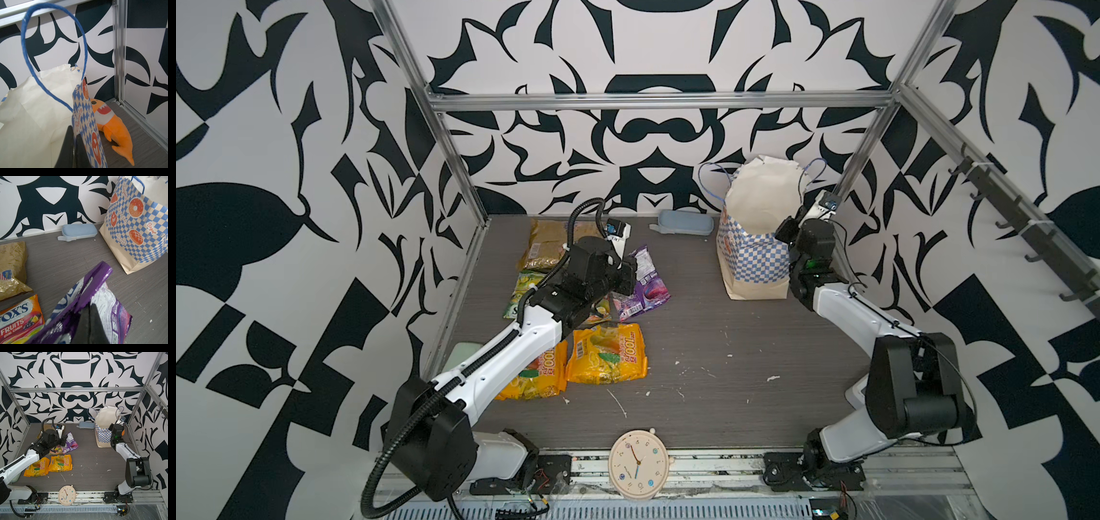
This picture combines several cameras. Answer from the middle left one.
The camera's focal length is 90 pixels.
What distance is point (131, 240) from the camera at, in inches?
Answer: about 13.0 inches
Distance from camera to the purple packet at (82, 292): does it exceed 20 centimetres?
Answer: no
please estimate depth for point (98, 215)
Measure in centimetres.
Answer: about 58.0 centimetres
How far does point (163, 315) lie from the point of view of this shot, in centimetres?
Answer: about 34.6 centimetres
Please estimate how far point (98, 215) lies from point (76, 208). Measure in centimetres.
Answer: about 16.5 centimetres
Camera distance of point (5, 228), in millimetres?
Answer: about 401 millimetres
